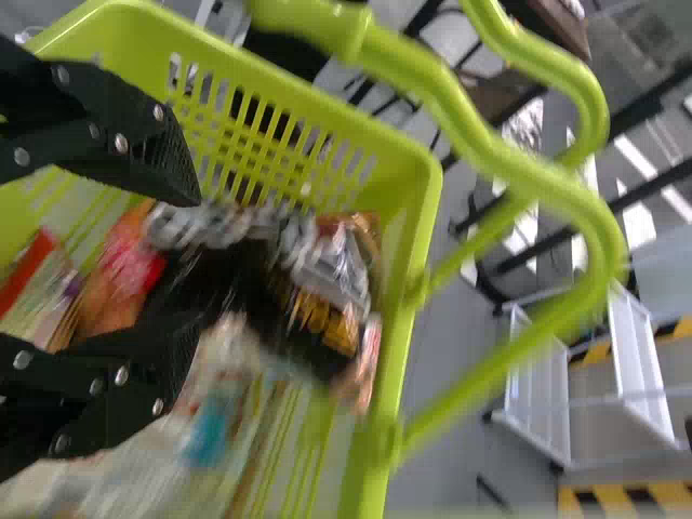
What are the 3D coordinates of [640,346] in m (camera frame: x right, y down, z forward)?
(1.032, 0.320, 1.503)

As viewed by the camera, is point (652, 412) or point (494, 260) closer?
point (652, 412)

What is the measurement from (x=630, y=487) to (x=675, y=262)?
37.36 inches

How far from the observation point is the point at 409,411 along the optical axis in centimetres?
142.8

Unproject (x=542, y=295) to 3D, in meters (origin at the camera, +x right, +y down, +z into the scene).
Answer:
(0.790, 0.161, 1.754)

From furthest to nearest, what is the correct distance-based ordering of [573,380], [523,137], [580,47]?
[523,137] → [573,380] → [580,47]

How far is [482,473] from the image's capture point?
57.17 inches

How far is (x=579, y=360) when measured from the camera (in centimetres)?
186.9

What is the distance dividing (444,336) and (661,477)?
794mm

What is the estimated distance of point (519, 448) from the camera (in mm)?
1589

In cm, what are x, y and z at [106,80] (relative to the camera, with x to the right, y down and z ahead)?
(-6.7, -4.9, 11.6)

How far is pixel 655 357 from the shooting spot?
1.508 metres

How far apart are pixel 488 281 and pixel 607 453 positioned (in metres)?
0.775

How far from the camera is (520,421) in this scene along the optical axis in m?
1.558

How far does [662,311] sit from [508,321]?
1.931 ft

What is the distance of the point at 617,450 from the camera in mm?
1492

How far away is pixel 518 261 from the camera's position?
1894 millimetres

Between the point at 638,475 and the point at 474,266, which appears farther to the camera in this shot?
the point at 474,266

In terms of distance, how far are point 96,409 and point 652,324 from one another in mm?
2046

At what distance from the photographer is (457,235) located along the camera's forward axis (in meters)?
2.021

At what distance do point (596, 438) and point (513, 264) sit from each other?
754mm

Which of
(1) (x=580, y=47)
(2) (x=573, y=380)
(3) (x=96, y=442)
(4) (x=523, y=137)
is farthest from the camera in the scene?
(4) (x=523, y=137)

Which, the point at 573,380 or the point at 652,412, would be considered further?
the point at 573,380
